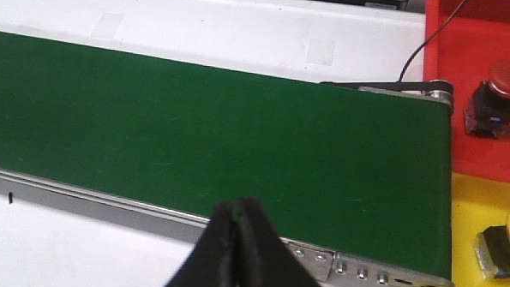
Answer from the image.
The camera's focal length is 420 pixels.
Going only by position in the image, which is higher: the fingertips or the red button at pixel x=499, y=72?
The red button at pixel x=499, y=72.

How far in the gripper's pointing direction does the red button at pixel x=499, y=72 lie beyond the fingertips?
About 26.3cm.

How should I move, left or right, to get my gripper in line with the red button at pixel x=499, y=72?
Right.

